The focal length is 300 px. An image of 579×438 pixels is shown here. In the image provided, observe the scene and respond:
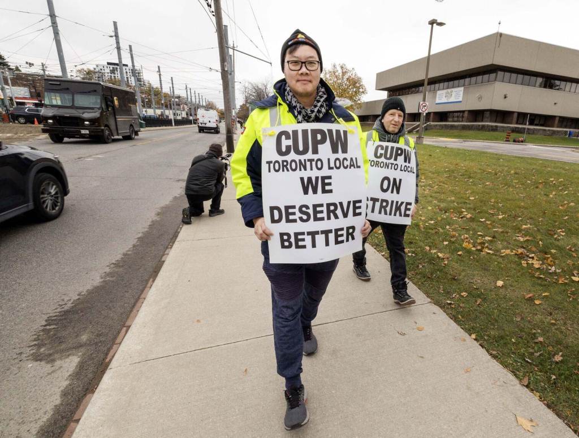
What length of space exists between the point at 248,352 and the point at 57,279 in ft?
8.42

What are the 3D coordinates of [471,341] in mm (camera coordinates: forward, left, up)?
(2541, -1528, -1026)

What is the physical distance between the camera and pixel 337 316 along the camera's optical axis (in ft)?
9.40

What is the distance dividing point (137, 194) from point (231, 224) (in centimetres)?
322

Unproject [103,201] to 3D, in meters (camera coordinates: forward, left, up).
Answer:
(6.40, 3.92, 0.38)

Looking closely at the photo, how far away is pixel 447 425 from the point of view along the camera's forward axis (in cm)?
184

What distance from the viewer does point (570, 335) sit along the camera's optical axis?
262 centimetres

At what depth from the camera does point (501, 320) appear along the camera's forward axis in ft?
9.23

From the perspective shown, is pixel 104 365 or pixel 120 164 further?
pixel 120 164

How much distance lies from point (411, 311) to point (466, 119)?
4769cm

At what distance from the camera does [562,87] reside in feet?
139

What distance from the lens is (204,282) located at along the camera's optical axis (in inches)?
133

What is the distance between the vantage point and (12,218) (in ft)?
16.1

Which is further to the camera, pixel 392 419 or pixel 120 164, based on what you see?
pixel 120 164

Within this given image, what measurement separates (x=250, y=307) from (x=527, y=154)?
19.4 m

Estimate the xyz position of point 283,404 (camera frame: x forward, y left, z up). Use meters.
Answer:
(1.96, 0.04, -1.20)

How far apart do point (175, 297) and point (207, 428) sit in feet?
5.02

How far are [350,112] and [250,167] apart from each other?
0.72m

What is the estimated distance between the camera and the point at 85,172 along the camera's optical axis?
9.11 metres

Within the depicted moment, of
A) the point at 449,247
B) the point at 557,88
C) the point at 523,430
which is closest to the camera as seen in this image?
the point at 523,430

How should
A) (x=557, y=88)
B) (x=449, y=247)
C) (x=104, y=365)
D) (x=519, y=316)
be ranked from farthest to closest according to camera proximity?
(x=557, y=88), (x=449, y=247), (x=519, y=316), (x=104, y=365)

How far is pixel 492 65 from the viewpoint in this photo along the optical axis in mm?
37156

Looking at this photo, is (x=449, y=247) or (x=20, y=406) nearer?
(x=20, y=406)
